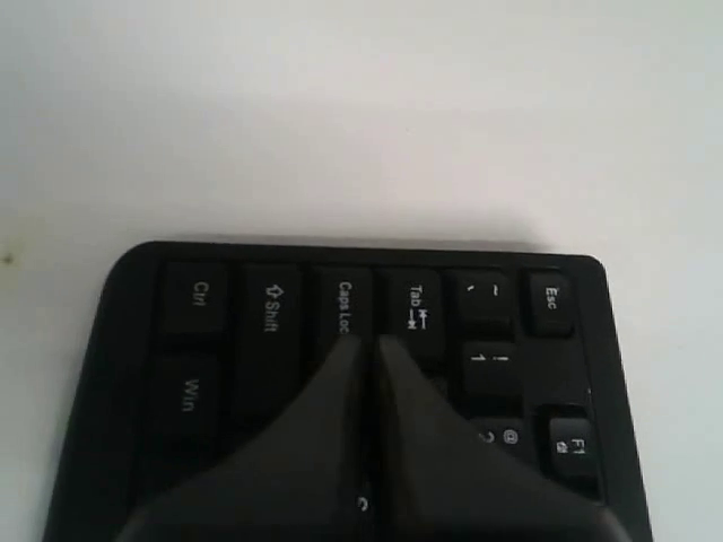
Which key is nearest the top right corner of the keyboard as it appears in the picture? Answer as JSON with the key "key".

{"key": "Esc"}

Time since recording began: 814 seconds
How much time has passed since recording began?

It has been 814 seconds since recording began.

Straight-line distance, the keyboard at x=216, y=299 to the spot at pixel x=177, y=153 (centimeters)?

6.0

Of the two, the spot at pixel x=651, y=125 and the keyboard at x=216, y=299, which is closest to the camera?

keyboard at x=216, y=299

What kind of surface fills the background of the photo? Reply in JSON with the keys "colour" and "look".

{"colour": "white", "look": "plain and smooth"}

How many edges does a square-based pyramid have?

Eight edges

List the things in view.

A black keyboard and dark gripper fingers

